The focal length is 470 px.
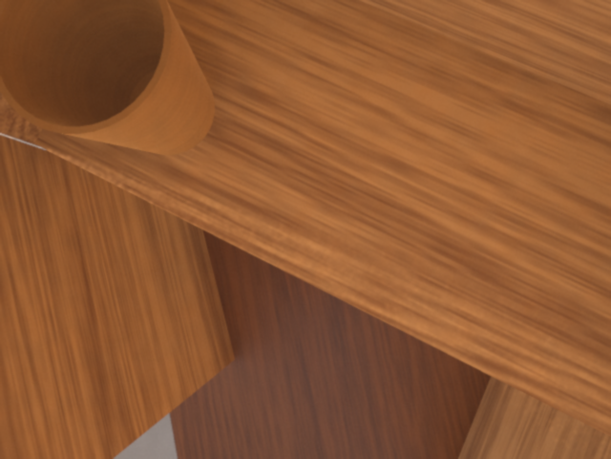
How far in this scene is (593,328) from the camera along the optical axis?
0.835 feet

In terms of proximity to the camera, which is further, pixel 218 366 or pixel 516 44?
pixel 218 366

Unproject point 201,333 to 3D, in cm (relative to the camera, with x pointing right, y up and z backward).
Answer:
(-10.9, -10.9, -49.9)

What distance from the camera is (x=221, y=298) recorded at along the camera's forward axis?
1.940 feet

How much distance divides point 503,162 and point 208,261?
402mm

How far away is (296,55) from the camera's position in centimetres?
28.2

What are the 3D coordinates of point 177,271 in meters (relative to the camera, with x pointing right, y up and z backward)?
(-0.129, -0.042, -0.478)

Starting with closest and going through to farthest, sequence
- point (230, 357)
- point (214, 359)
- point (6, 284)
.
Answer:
point (6, 284), point (214, 359), point (230, 357)

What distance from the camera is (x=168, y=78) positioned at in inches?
7.78

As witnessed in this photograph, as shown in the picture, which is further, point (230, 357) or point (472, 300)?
point (230, 357)

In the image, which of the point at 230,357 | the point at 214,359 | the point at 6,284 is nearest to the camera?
the point at 6,284

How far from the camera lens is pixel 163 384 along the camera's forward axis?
1.265 ft

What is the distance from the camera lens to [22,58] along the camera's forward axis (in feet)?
0.695

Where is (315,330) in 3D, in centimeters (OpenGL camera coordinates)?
(1.2, -12.2, -57.6)

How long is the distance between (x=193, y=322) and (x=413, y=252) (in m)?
0.290

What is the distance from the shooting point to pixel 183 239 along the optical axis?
521 millimetres

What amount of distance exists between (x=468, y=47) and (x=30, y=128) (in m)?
0.264

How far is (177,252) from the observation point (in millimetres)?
491

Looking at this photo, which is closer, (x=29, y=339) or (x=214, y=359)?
(x=29, y=339)

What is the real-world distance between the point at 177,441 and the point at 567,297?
1.641 ft

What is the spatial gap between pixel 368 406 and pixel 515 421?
17.4cm

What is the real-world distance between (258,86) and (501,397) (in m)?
0.408

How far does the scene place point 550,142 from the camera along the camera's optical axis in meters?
0.263
